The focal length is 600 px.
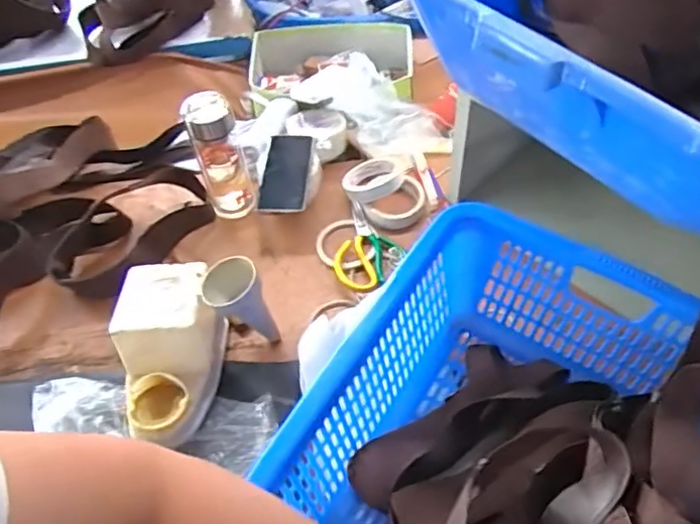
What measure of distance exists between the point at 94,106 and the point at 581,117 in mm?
905

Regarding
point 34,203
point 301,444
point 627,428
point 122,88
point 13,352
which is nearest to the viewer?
point 301,444

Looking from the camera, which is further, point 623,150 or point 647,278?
point 647,278

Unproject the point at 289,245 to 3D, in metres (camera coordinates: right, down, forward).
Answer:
(-0.092, -0.026, 0.920)

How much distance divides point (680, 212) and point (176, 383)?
1.795 feet

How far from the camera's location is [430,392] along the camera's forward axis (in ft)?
2.39

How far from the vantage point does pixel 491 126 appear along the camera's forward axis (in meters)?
0.85

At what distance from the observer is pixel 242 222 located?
0.93 metres

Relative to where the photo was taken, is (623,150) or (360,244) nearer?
(623,150)

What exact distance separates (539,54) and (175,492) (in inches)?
15.25

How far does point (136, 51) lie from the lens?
1054 mm

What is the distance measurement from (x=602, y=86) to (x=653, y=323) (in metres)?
0.35

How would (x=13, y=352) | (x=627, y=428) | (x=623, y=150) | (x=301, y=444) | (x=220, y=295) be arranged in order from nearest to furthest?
(x=623, y=150) < (x=301, y=444) < (x=627, y=428) < (x=220, y=295) < (x=13, y=352)

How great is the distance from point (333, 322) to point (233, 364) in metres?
0.14

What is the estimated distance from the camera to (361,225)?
2.965ft

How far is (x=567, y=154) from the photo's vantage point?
0.57 metres

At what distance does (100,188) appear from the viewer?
0.92 meters

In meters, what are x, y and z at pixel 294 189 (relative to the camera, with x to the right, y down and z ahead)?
(-0.085, -0.109, 0.902)

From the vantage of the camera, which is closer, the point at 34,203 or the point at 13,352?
the point at 13,352

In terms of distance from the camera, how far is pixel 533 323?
0.74m

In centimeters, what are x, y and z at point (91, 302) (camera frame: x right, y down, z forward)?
(-36.3, 5.7, 83.6)

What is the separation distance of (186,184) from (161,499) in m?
0.64

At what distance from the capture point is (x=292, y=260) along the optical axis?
0.89m
